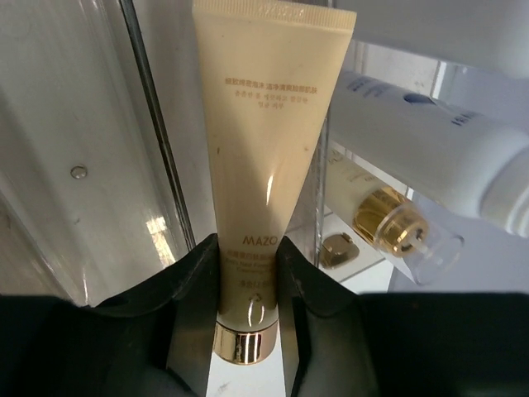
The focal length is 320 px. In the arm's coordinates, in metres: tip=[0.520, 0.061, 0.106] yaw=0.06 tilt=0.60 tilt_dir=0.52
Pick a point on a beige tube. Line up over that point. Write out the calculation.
Beige tube: pixel (269, 124)
Spot straight below the gripper: (190, 169)
Gap right in the picture ~ -0.005 m, ignoring height (the point only appears right of the landing spot because of the viewpoint)
Gap up in the picture ~ 0.065 m
Picture right, in the arm's axes = (cos(yaw), sin(yaw)) = (cos(0.06), sin(0.06)) = (0.998, 0.060)
Picture up, in the arm's axes = (-sin(yaw), cos(yaw)) = (-0.060, 0.998)
Move = gap right * picture right + gap up * picture up = -0.005 * (0.998, 0.060) + 0.065 * (-0.060, 0.998) = (-0.009, 0.065) m
Goal = tip + move = (0.520, 0.061) + (-0.009, 0.065) = (0.511, 0.126) m
Length of the move = sqrt((-0.009)**2 + 0.065**2) = 0.066 m
Lined up to begin with (within 0.02 m)? 0.066 >= 0.02, so no
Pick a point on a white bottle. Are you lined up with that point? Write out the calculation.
White bottle: pixel (430, 141)
Spot straight below the gripper: (190, 169)
Gap right in the picture ~ 0.079 m
Gap up in the picture ~ 0.040 m
Picture right, in the arm's axes = (cos(yaw), sin(yaw)) = (cos(0.06), sin(0.06)) = (0.998, 0.060)
Picture up, in the arm's axes = (-sin(yaw), cos(yaw)) = (-0.060, 0.998)
Move = gap right * picture right + gap up * picture up = 0.079 * (0.998, 0.060) + 0.040 * (-0.060, 0.998) = (0.076, 0.045) m
Goal = tip + move = (0.520, 0.061) + (0.076, 0.045) = (0.596, 0.106) m
Length of the move = sqrt(0.076**2 + 0.045**2) = 0.088 m
Lined up (within 0.02 m)? 0.088 >= 0.02, so no
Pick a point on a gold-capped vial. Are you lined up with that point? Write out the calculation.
Gold-capped vial: pixel (388, 218)
Spot straight below the gripper: (190, 169)
Gap right in the picture ~ 0.084 m
Gap up in the picture ~ -0.014 m
Picture right, in the arm's axes = (cos(yaw), sin(yaw)) = (cos(0.06), sin(0.06)) = (0.998, 0.060)
Picture up, in the arm's axes = (-sin(yaw), cos(yaw)) = (-0.060, 0.998)
Move = gap right * picture right + gap up * picture up = 0.084 * (0.998, 0.060) + (-0.014) * (-0.060, 0.998) = (0.085, -0.009) m
Goal = tip + move = (0.520, 0.061) + (0.085, -0.009) = (0.605, 0.052) m
Length of the move = sqrt(0.085**2 + (-0.009)**2) = 0.085 m
Lined up (within 0.02 m)? 0.085 >= 0.02, so no
